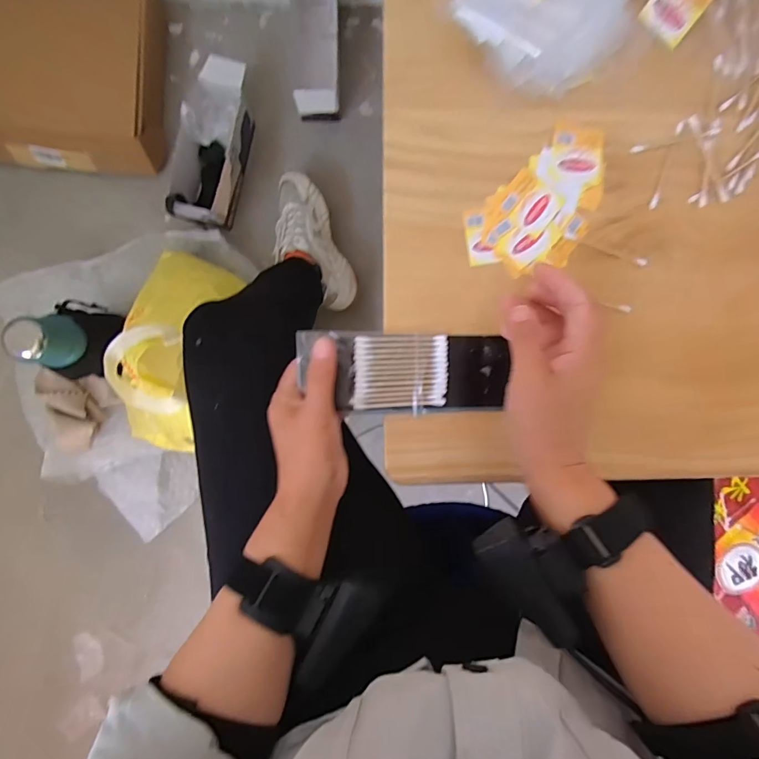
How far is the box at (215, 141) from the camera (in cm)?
76.4
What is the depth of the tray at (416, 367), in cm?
33.4
